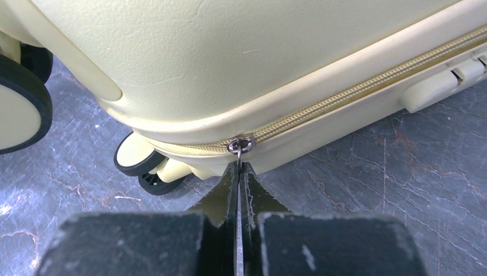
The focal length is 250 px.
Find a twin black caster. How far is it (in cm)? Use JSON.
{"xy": [137, 159], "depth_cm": 21.4}
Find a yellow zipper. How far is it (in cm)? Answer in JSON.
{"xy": [472, 39], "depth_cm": 12.3}
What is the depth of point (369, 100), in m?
0.14
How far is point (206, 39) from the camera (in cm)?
8.5
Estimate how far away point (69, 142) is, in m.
0.32
